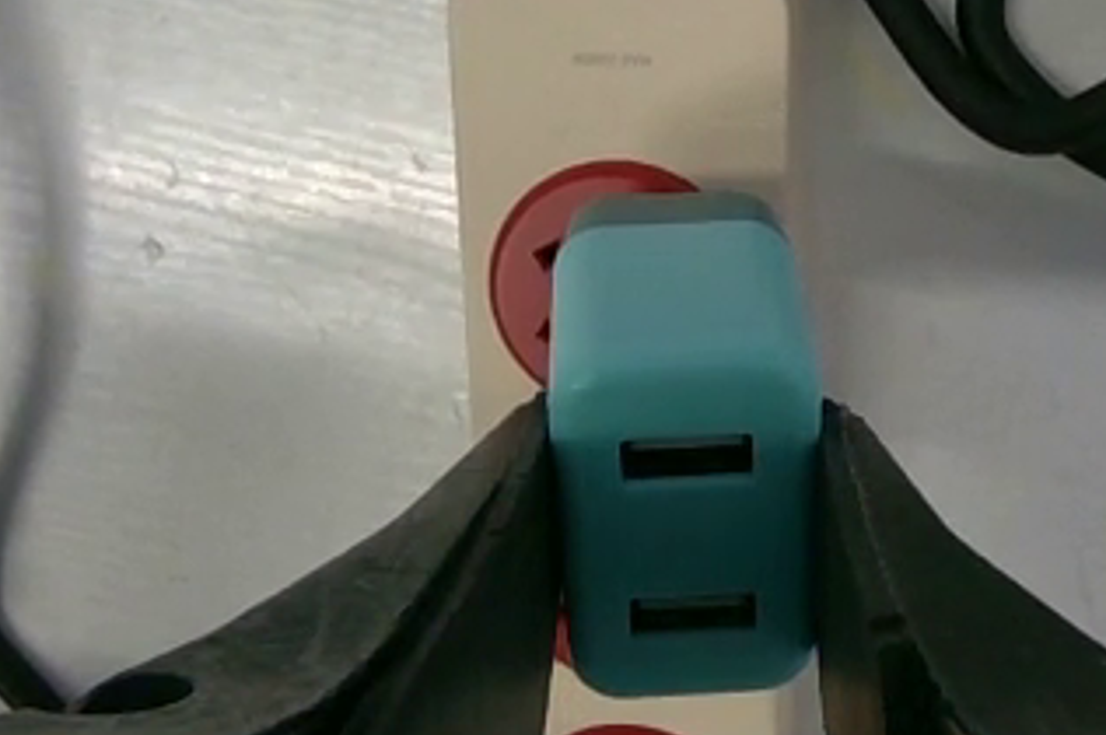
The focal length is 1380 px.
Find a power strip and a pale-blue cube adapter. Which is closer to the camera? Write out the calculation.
Power strip: pixel (621, 40), depth ≈ 17.8 cm
Pale-blue cube adapter: pixel (684, 379), depth ≈ 13.6 cm
Comparison: 13.6 < 17.8
Closer to the camera: pale-blue cube adapter
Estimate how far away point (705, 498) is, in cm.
11.4
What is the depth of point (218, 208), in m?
0.223
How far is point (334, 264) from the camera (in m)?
0.224
